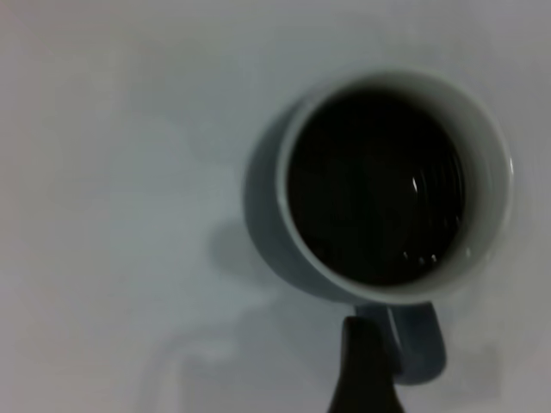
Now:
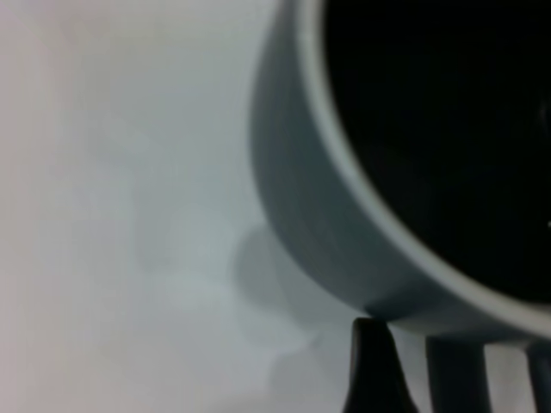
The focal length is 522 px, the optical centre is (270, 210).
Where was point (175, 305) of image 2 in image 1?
[201, 215]
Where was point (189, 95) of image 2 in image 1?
[205, 82]
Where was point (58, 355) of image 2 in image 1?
[130, 248]
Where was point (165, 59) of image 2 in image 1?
[189, 60]
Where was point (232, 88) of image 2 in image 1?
[231, 78]
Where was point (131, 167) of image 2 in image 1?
[169, 129]
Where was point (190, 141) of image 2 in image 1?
[206, 112]
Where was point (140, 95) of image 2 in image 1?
[173, 83]
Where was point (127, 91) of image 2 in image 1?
[165, 81]
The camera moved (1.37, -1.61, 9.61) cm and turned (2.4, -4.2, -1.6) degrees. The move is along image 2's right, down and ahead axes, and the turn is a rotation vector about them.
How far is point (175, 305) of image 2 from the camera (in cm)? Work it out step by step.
In image 1: (201, 215)
Lens distortion: small
Without the rotation = (201, 215) rotated by (-2.4, 4.2, 1.6) degrees = (239, 235)
Disparity in y = 235 - 305 = -70 px
Pixels from centre = 235 - 210 = 25 px
Depth = (focal length · move down - pixels from centre · move ahead) / disparity = (522 · (-1.61) - 25 · 9.61) / (-70) = (-840.42 - 240.25) / (-70) = -1080.67 / (-70) = 15.4 cm
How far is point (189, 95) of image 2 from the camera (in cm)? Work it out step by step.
In image 1: (205, 82)
Lens distortion: small
Without the rotation = (205, 82) rotated by (-2.4, 4.2, 1.6) degrees = (247, 104)
Disparity in x = 247 - 189 = 58 px
Pixels from centre = 247 - 270 = -23 px
Depth = (focal length · move right - pixels from centre · move ahead) / disparity = (522 · 1.37 - (-23) · 9.61) / 58 = (715.14 - (-221.03)) / 58 = 936.17 / 58 = 16.1 cm
